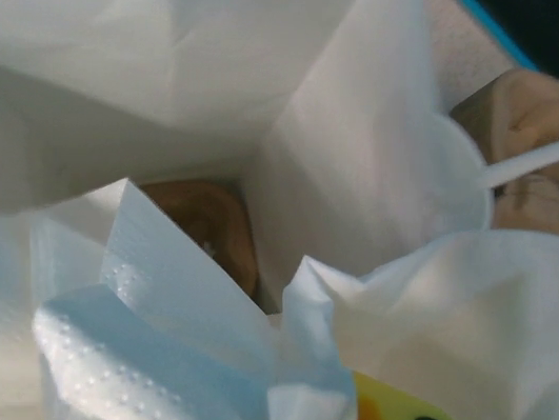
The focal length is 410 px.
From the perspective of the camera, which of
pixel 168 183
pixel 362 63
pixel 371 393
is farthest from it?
pixel 168 183

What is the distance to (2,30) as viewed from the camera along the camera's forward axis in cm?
9.9

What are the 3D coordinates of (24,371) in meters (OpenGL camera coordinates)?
(-0.049, -0.031, -0.076)

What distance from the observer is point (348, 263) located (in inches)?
6.43

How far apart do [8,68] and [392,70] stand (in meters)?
0.107

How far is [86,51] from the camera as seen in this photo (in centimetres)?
11.3

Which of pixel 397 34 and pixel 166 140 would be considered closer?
pixel 397 34

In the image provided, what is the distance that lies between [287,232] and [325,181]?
0.216 feet

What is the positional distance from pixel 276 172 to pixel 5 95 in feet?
0.410

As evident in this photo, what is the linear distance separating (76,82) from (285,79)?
0.071m

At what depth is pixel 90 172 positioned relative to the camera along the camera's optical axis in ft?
0.717

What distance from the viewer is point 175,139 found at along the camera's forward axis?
197mm

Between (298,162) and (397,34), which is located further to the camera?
(298,162)

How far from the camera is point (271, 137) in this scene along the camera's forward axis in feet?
0.692

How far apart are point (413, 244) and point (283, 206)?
0.107m

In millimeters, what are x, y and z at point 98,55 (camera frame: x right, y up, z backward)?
(-51, 43, -115)

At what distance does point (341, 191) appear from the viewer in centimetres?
15.7

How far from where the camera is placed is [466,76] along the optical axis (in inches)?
17.77

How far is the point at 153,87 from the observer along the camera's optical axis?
0.139 meters

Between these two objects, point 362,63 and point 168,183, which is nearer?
point 362,63

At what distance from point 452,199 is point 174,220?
0.250 meters

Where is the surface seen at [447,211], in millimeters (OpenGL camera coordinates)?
(44, 0, -108)

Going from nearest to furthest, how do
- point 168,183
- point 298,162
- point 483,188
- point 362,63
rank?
point 483,188, point 362,63, point 298,162, point 168,183
